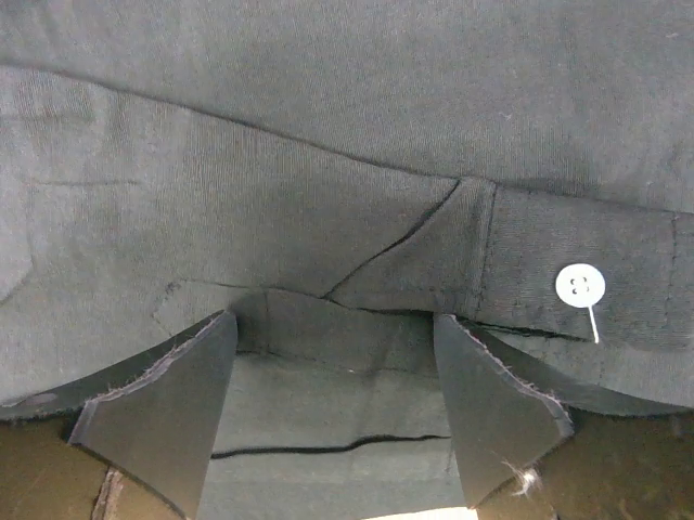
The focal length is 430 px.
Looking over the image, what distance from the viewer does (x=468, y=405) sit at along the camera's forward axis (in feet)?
0.354

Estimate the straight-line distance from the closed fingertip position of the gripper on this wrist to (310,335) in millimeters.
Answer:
10

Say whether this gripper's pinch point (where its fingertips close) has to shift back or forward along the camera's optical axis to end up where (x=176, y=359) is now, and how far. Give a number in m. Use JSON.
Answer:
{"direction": "back", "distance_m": 0.050}

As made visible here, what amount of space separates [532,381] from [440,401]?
0.082 metres

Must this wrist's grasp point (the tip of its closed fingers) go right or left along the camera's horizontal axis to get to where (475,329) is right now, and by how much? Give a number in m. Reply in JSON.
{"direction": "right", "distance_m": 0.040}

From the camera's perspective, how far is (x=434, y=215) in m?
0.136

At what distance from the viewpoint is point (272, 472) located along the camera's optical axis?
0.172 m

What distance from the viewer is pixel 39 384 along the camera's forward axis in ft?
0.519

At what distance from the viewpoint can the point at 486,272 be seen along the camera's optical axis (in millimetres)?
137

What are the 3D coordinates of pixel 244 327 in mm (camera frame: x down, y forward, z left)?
(23, 150, 37)

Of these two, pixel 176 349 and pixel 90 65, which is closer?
pixel 176 349

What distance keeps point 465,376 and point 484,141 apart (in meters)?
0.069

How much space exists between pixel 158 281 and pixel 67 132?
0.054 meters

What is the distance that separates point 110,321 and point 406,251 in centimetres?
10.7

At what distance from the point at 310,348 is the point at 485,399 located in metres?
0.071

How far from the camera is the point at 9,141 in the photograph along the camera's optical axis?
0.134 metres

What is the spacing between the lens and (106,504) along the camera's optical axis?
2.85 inches

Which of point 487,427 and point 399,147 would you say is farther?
point 399,147

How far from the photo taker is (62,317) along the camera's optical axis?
152 mm

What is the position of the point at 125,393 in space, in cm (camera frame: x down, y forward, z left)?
(2.4, 7.8, 4.1)

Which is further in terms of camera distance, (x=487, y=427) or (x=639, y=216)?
(x=639, y=216)

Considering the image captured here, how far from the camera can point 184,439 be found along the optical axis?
0.338ft

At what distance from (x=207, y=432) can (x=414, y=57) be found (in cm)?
12.4

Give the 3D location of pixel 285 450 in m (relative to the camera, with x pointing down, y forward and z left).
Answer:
(0.073, 0.168, 0.025)

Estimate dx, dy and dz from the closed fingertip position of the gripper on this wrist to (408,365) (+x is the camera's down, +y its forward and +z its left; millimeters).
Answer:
(17, 4, -26)
